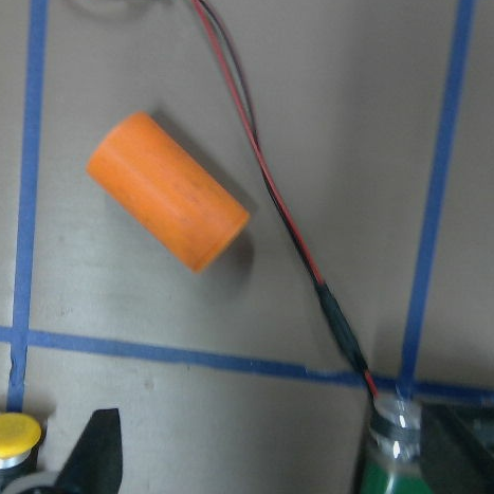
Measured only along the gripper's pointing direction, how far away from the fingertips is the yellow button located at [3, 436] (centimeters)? 11.2 cm in the pointing direction.
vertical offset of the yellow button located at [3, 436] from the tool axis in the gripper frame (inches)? Move the gripper 2.6 in down.
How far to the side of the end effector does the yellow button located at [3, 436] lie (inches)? Just about 5.6 in left.
